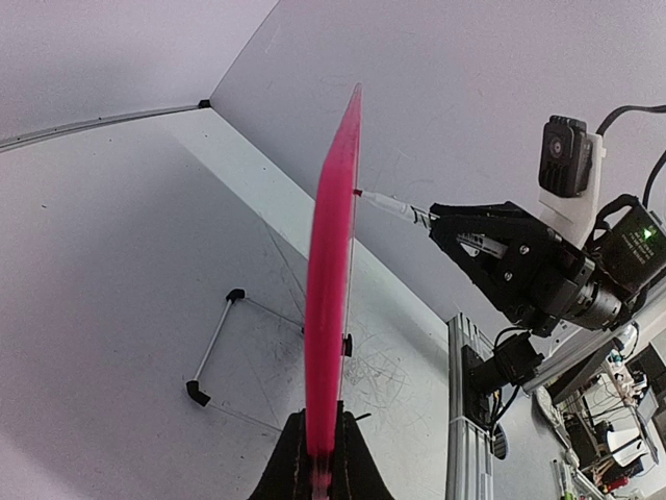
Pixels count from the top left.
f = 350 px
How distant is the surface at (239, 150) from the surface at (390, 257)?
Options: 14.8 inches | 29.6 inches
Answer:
14.8 inches
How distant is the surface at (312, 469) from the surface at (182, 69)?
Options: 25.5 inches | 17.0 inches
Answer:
25.5 inches
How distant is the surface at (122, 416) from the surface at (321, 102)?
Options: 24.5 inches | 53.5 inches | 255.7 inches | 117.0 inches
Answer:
24.5 inches
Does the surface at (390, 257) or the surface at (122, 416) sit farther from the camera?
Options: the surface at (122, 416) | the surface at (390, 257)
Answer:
the surface at (390, 257)
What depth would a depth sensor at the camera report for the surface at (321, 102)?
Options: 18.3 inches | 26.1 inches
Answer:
26.1 inches
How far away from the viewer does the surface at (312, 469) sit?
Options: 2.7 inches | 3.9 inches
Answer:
2.7 inches
